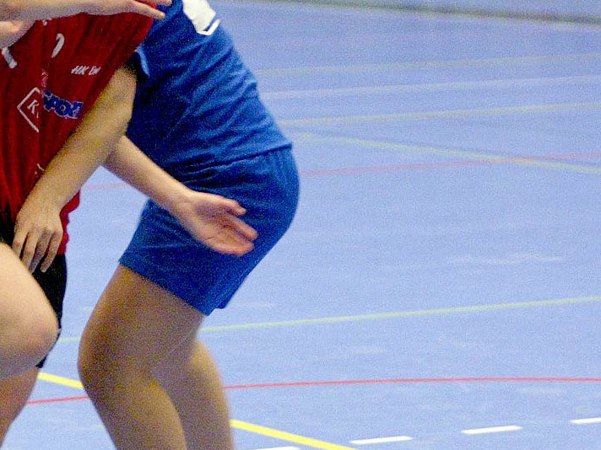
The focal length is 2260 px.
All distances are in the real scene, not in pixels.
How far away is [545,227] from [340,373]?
2.67 metres

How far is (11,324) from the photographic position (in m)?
4.26

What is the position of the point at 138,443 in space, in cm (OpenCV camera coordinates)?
(-33, 45, 464)

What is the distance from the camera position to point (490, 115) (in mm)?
12618

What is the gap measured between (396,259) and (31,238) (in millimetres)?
4198

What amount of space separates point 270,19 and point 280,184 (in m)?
13.8

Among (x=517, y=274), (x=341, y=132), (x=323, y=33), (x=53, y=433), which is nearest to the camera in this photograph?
(x=53, y=433)

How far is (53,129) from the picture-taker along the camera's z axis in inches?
180

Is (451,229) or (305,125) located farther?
(305,125)

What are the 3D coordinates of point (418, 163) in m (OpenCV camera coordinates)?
(0.57, -0.30, 10.98)

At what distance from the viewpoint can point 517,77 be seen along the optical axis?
14.3 metres

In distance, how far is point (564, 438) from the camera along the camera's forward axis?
593 cm

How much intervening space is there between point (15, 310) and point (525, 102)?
9.14 m

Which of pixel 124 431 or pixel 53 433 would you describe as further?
pixel 53 433

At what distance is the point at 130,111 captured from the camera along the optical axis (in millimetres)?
4569

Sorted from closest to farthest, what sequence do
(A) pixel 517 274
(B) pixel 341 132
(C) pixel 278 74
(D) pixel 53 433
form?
1. (D) pixel 53 433
2. (A) pixel 517 274
3. (B) pixel 341 132
4. (C) pixel 278 74

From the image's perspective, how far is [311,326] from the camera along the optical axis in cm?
737

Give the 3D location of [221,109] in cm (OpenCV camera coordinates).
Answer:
(-17, -25, 477)

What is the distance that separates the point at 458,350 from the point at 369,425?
94 centimetres

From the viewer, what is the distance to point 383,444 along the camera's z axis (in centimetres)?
588

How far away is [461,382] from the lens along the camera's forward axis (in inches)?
258

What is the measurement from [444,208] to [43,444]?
4055 millimetres

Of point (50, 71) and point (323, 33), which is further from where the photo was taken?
point (323, 33)
